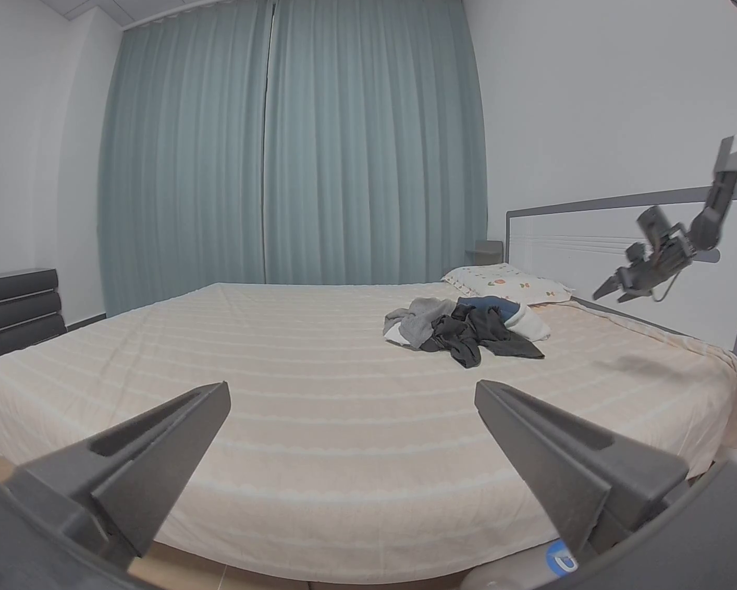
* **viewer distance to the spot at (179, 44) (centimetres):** 137
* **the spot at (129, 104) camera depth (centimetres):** 145
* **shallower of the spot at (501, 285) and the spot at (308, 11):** spot at (501, 285)
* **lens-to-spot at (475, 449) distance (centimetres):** 38
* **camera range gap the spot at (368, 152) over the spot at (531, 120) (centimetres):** 54
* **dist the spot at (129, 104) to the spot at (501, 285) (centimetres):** 310
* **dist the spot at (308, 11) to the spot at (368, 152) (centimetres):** 139
